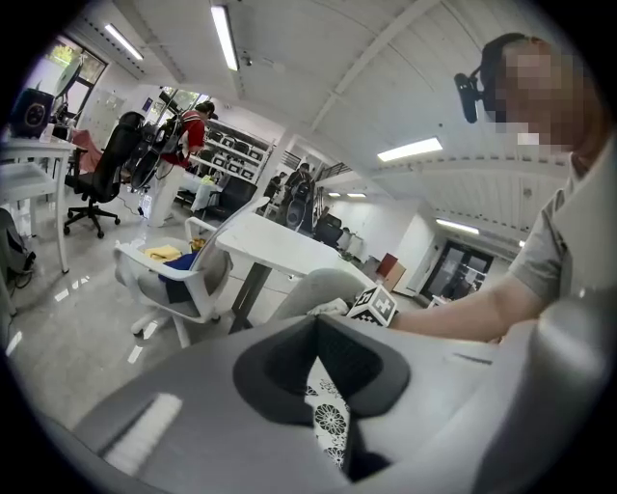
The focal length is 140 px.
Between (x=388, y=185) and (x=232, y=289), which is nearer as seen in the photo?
(x=232, y=289)

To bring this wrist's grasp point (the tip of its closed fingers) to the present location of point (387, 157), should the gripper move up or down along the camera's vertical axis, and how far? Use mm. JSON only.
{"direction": "up", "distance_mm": 1557}

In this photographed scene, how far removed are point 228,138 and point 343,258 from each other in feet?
11.091

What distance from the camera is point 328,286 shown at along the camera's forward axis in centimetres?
39.3

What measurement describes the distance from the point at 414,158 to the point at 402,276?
9.966 feet

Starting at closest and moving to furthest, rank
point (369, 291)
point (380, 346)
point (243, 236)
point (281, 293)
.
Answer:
point (380, 346) < point (369, 291) < point (243, 236) < point (281, 293)

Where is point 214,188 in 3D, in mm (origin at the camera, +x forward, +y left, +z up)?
(2233, 1760, 1012)

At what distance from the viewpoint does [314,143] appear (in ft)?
10.138

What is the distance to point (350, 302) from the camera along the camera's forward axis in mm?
399

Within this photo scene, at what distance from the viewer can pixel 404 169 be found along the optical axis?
2615 mm

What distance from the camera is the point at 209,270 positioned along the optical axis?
22.89 inches

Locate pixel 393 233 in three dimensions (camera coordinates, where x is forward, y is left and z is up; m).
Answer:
(3.701, -2.246, 0.298)

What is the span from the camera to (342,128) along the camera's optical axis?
2.526m

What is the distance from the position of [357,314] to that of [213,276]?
0.633 metres

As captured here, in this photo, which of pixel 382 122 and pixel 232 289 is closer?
pixel 232 289

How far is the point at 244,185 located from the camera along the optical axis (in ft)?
6.991

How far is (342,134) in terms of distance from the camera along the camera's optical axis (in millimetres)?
2718

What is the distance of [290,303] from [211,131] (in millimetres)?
3673

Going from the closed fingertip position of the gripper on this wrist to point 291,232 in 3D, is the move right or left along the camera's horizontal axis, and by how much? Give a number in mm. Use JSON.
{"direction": "left", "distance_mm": 147}

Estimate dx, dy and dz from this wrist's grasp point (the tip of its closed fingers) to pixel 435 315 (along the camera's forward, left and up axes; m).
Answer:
(0.117, -0.243, -0.090)

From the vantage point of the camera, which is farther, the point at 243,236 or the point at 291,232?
the point at 291,232

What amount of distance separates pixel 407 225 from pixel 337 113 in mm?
3083

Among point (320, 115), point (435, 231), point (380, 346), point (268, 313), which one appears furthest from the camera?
point (435, 231)

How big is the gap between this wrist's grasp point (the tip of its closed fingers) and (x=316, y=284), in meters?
0.271

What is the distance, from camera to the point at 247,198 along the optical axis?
6.986 ft

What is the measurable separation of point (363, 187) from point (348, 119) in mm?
2693

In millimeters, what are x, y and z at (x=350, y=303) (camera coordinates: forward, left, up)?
(384, -107, -165)
